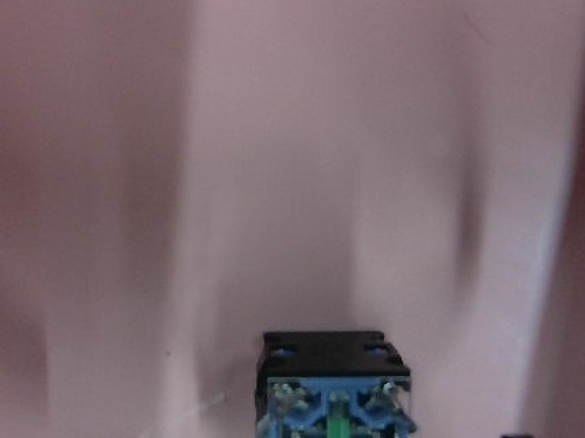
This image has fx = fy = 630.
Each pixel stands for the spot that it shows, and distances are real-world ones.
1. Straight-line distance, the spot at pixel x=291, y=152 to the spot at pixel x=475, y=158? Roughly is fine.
Around 5 centimeters.
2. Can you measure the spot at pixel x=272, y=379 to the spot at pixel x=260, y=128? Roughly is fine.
About 6 centimeters apart.
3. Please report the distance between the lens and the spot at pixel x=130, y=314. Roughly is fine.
Maybe 16 centimeters.
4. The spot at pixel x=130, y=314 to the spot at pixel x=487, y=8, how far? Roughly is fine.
Around 12 centimeters, point to point.
